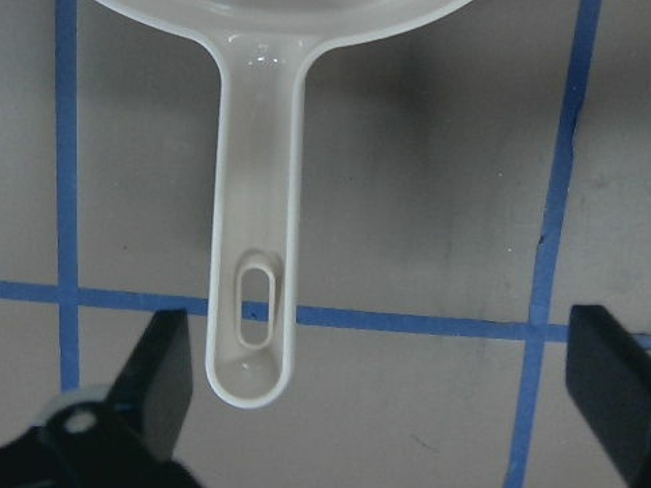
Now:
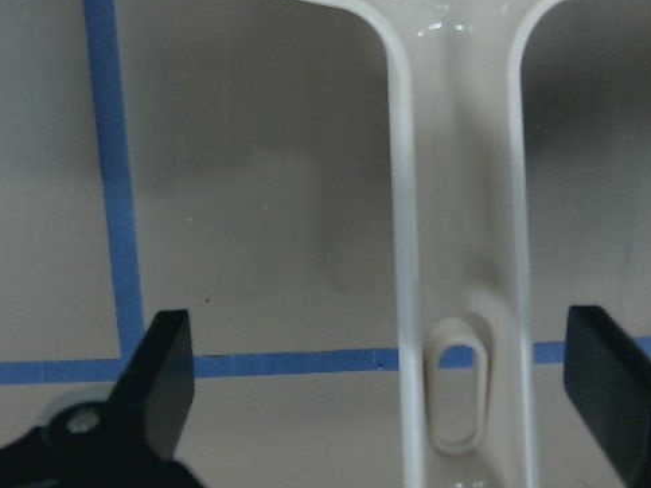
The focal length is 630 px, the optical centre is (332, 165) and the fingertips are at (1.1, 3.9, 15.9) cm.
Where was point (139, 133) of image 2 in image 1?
[85, 118]
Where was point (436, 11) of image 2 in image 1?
[259, 49]
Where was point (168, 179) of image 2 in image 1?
[104, 154]
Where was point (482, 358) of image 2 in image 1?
[271, 281]
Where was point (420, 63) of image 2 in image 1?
[247, 81]
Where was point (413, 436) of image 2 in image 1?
[210, 324]
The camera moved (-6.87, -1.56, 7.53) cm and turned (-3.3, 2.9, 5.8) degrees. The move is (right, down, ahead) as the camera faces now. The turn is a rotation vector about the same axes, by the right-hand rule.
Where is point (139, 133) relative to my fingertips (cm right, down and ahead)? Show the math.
In image 1: (85, 118)
Lens distortion: small
Corrected for the turn = (85, 118) rotated by (3.3, -2.9, -5.8) degrees = (41, 108)
Parallax in x = 41 - 139 = -98 px
Pixels from centre = 41 - 332 = -291 px
Depth = (focal length * move right - pixels from centre * move ahead) / parallax = (630 * (-6.87) - (-291) * 7.53) / (-98) = (-4328.1 - (-2191.23)) / (-98) = -2136.87 / (-98) = 21.8 cm
Right of the camera = (x - centre x) * depth / focal length = (139 - 332) * 21.8 / 630 = -6.7 cm
Down from the camera = (y - centre y) * depth / focal length = (133 - 165) * 21.8 / 630 = -1.1 cm
Offset = (right, down, depth) - fingertips = (-6.7, -1.1, 21.8) - (1.1, 3.9, 15.9) = (-7.8, -5.0, 5.9) cm
Between the fingers? no
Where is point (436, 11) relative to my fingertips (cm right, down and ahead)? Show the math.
In image 1: (259, 49)
Lens distortion: small
Corrected for the turn = (259, 49) rotated by (3.3, -2.9, -5.8) degrees = (212, 20)
Parallax in x = 212 - 436 = -224 px
Pixels from centre = 212 - 332 = -120 px
Depth = (focal length * move right - pixels from centre * move ahead) / parallax = (630 * (-6.87) - (-120) * 7.53) / (-224) = (-4328.1 - (-903.6)) / (-224) = -3424.5 / (-224) = 15.3 cm
Right of the camera = (x - centre x) * depth / focal length = (436 - 332) * 15.3 / 630 = 2.5 cm
Down from the camera = (y - centre y) * depth / focal length = (11 - 165) * 15.3 / 630 = -3.7 cm
Offset = (right, down, depth) - fingertips = (2.5, -3.7, 15.3) - (1.1, 3.9, 15.9) = (1.4, -7.6, -0.6) cm
Between the fingers? no
